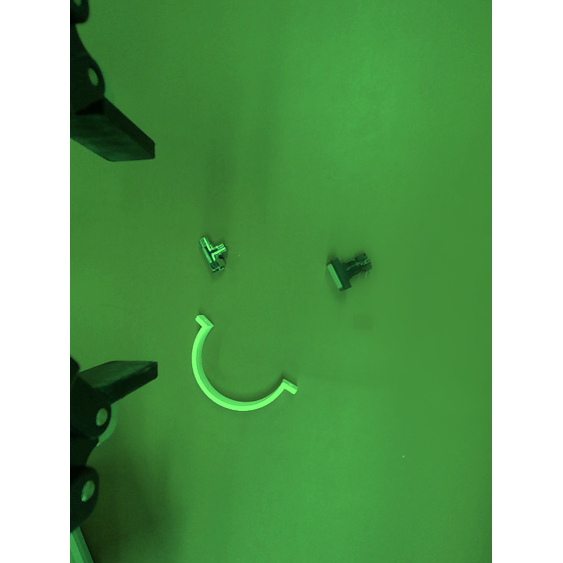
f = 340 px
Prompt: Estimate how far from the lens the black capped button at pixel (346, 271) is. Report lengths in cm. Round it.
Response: roughly 51 cm

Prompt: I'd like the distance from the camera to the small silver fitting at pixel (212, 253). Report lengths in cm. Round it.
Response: roughly 54 cm

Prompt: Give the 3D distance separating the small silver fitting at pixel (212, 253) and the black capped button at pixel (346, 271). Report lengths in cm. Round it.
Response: roughly 21 cm

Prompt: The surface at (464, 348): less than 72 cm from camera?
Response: yes

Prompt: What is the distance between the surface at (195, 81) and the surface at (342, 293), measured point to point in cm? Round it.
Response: roughly 43 cm

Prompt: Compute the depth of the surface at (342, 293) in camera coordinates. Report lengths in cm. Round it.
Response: roughly 54 cm

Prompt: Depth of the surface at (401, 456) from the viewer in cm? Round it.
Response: roughly 52 cm

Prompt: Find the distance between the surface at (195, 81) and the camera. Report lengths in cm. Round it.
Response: roughly 57 cm

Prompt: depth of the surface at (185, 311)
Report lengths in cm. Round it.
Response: roughly 56 cm

